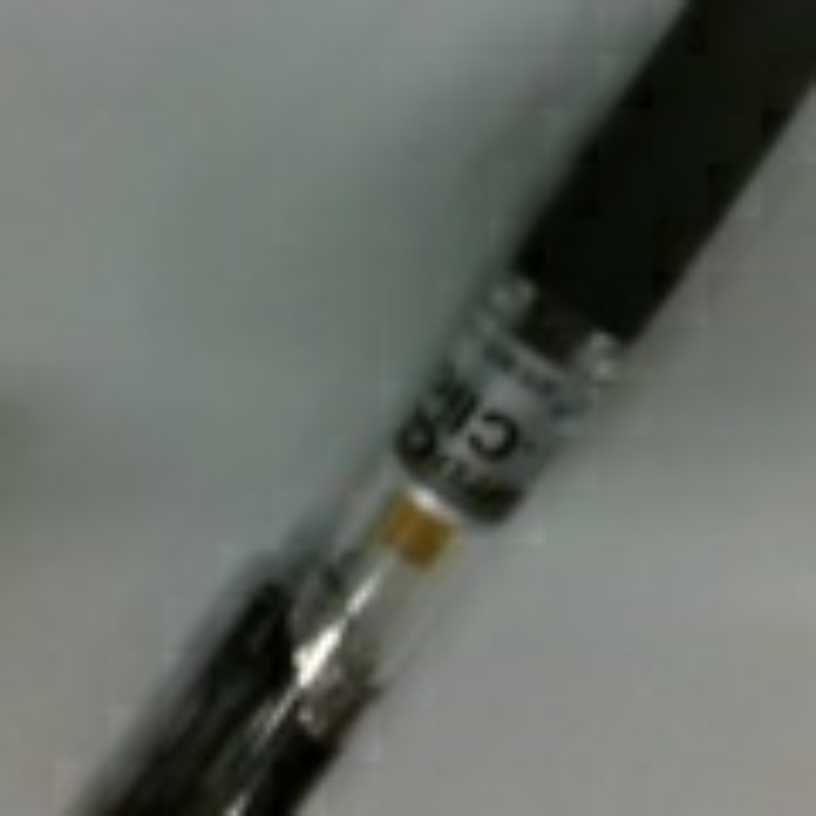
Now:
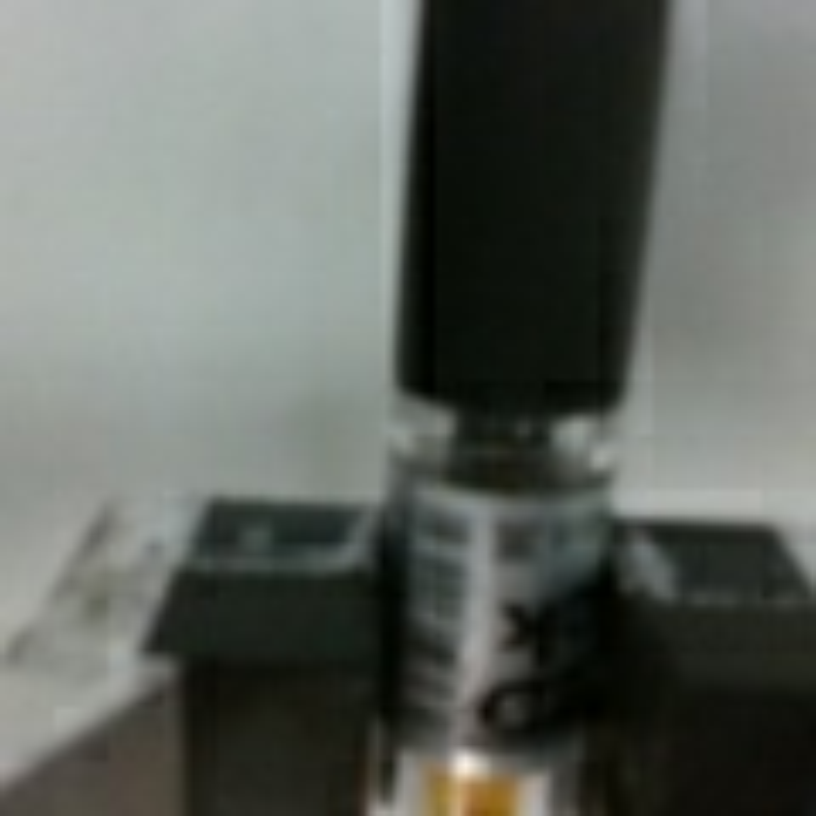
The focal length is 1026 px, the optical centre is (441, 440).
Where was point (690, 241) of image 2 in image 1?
hidden
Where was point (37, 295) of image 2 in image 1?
out of view
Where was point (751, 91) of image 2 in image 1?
hidden
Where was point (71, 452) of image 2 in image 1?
out of view
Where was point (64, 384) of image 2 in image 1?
out of view
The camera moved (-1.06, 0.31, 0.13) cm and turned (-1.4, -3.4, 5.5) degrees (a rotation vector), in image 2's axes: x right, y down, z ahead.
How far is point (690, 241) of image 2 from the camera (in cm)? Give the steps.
Match in image 1: hidden, so can't triangulate
Estimated depth ~ 17.4 cm
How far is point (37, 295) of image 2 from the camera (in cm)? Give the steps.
Match in image 1: out of view, so can't triangulate
Estimated depth ~ 15.9 cm
